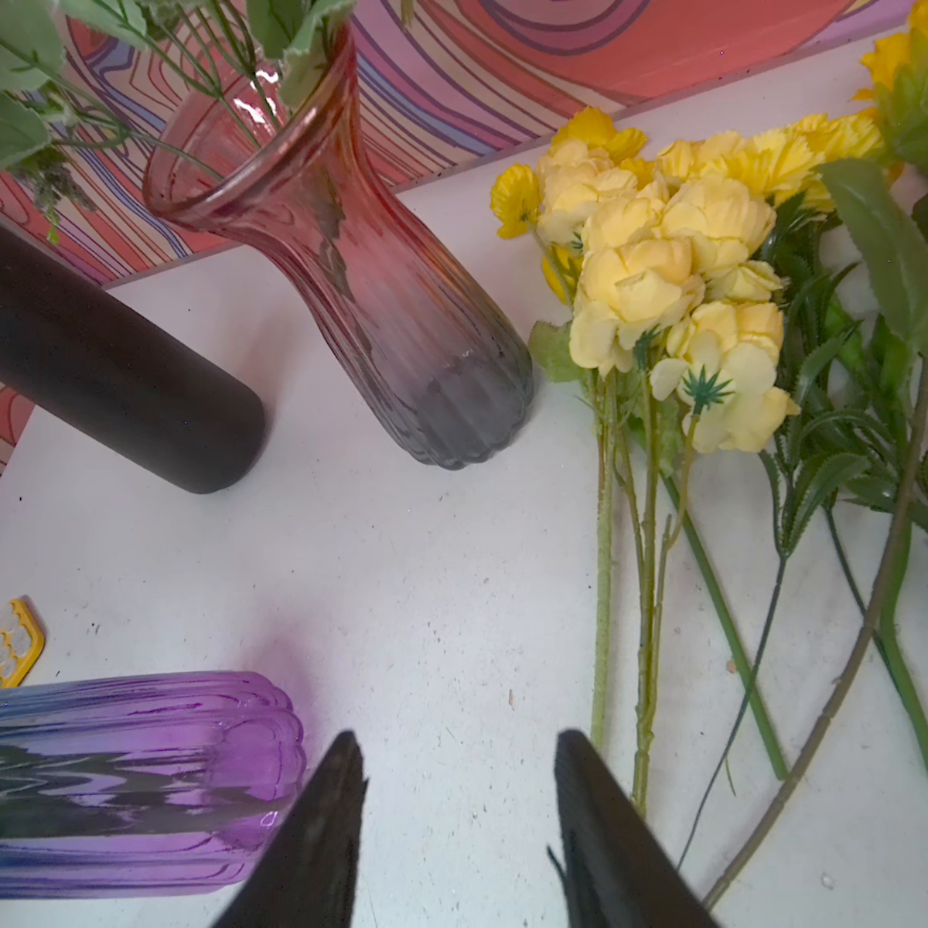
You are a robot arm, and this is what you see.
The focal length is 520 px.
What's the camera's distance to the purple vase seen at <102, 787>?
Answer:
227 mm.
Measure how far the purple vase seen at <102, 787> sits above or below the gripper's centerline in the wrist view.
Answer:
132 mm down.
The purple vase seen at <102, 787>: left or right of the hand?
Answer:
Left.
